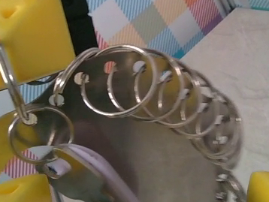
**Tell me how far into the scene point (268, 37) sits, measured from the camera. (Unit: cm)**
68.7 cm

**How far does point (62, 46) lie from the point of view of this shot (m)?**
0.104 m

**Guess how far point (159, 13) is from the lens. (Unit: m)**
0.833 m

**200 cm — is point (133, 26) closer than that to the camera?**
Yep

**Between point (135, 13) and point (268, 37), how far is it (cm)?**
35.1 cm

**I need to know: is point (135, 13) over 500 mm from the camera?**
Yep

